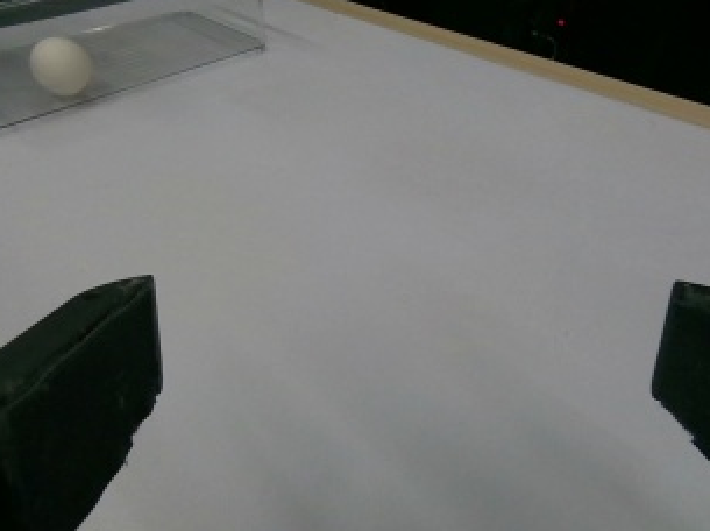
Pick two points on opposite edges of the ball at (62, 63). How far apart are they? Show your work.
Actual span: about 3.7 cm
Edges: (45, 85), (77, 45)
Apparent span = sqrt((77 - 45)^2 + (85 - 45)^2) = 51 px
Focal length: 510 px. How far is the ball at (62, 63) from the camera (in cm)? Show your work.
Depth = focal length * actual span / apparent span = 510 * 3.7 / 51 = 37.0 cm
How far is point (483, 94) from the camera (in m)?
0.39
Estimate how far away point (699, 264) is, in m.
0.24
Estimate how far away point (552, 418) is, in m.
0.18
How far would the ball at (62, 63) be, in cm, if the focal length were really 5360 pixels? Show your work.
Depth = focal length * actual span / apparent span = 5360 * 3.7 / 51 = 388.9 cm
